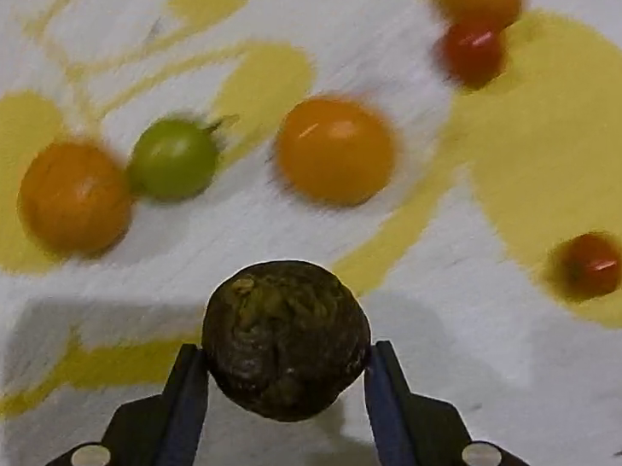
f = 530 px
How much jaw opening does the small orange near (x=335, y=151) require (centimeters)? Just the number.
4.0
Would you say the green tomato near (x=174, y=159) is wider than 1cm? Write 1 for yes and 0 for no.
1
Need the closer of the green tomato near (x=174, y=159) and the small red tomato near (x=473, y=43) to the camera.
green tomato
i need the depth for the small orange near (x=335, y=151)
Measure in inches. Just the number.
6.6
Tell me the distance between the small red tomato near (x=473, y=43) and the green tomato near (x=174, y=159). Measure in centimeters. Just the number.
12.6
